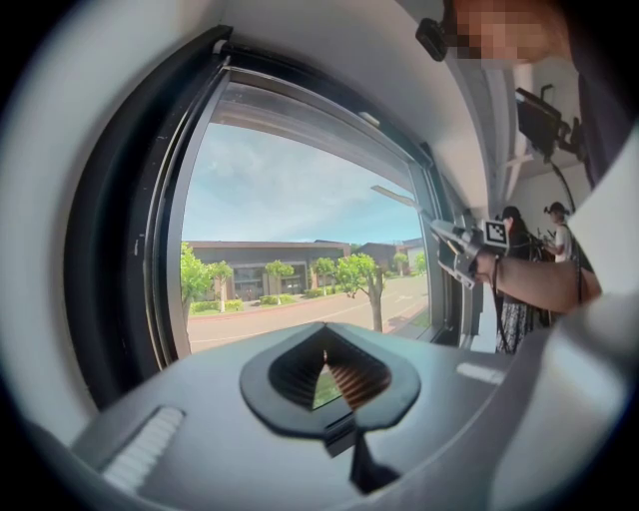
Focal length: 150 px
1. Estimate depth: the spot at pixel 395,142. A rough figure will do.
Roughly 0.42 m
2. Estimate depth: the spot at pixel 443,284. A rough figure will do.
Roughly 0.52 m
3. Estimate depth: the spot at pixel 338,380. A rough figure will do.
Roughly 0.09 m
